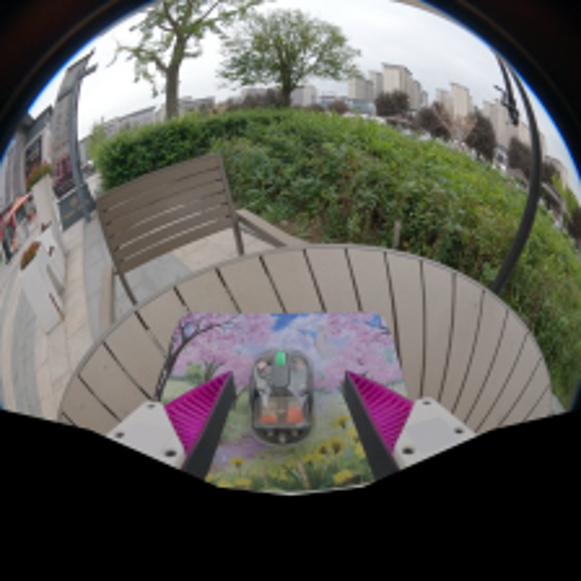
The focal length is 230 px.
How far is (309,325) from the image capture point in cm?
27.3

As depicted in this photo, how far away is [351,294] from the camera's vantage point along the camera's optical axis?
31.5 cm

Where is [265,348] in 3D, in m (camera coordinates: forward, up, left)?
(0.250, -0.067, 0.028)

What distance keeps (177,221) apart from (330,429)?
2.540 ft

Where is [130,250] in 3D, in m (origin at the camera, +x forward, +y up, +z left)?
(0.622, 0.134, 0.544)

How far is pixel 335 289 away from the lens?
1.057 feet

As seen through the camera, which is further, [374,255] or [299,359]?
[374,255]

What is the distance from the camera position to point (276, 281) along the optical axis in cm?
33.4

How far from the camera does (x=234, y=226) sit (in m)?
0.821

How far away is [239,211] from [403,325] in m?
0.784

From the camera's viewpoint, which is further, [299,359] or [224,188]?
[224,188]

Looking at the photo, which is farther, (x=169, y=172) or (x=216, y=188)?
(x=216, y=188)

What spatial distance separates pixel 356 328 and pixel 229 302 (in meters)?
0.171

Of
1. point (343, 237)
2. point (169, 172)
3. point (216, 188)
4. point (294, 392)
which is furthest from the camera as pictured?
point (343, 237)

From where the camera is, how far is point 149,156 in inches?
85.88

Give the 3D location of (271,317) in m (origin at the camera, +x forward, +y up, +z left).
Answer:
(0.282, -0.035, 0.025)

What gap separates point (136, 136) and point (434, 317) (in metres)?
3.404

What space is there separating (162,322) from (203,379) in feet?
0.366

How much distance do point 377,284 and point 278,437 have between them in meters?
0.257

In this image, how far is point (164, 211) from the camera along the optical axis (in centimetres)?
67.1

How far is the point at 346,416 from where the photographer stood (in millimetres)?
192

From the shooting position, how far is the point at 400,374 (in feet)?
0.719

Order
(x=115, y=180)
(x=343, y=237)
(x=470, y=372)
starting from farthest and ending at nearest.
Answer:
(x=115, y=180) → (x=343, y=237) → (x=470, y=372)
